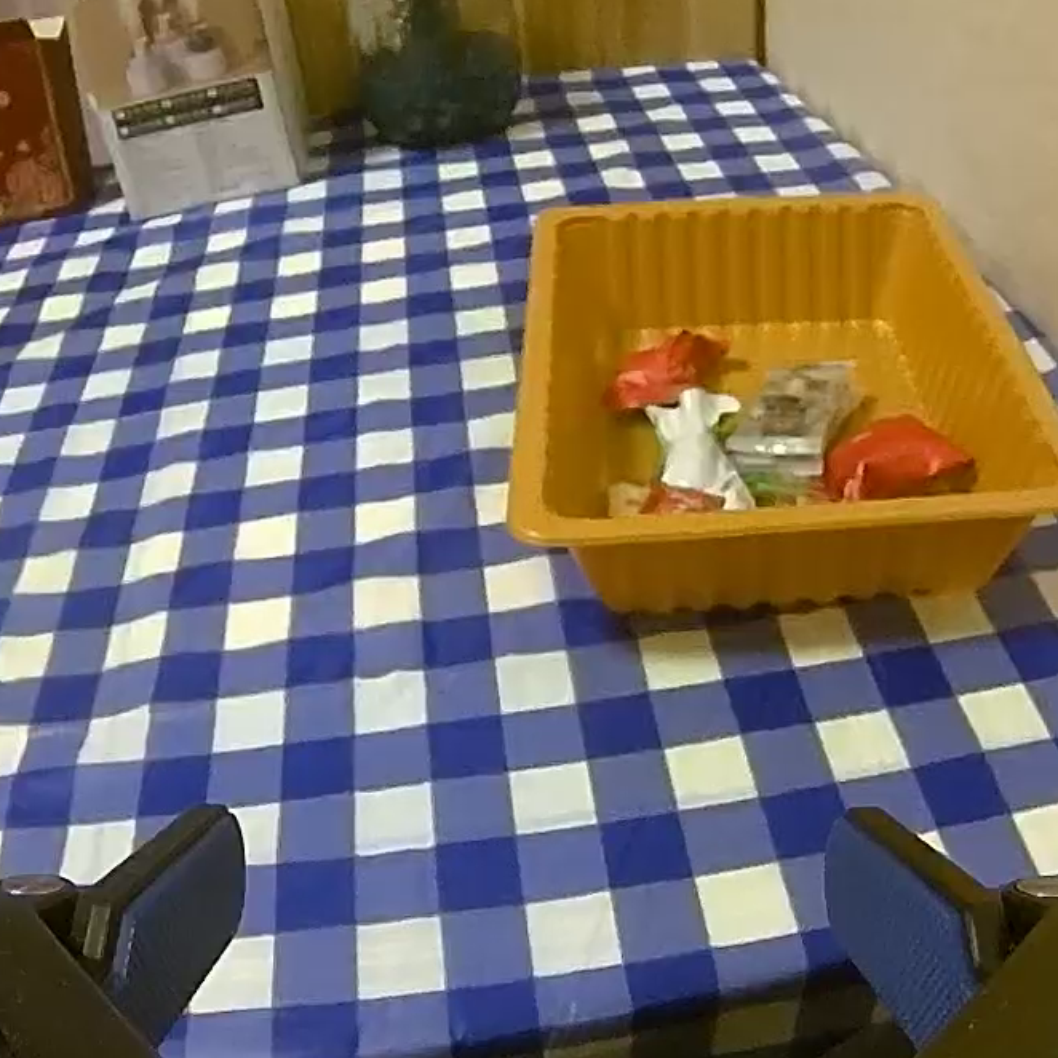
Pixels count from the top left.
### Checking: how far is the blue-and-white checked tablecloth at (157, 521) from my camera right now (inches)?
around 21.7 in

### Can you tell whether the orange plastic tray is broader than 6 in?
yes

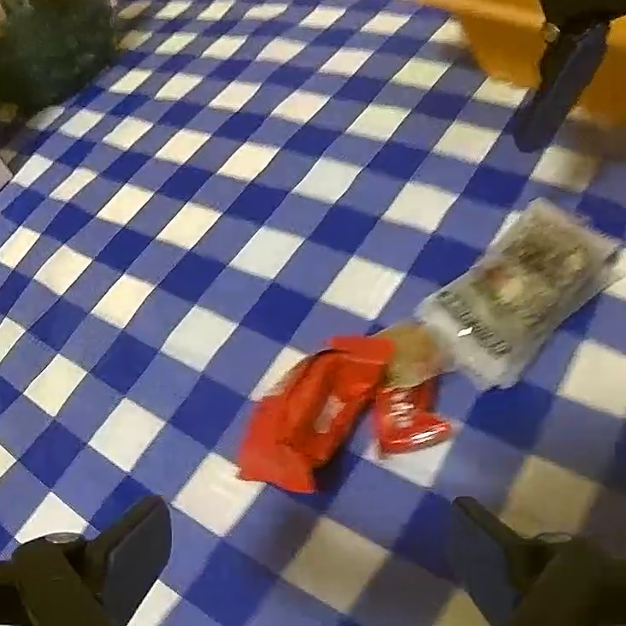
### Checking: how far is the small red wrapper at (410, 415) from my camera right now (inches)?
around 8.8 in

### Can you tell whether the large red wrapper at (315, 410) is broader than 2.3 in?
no

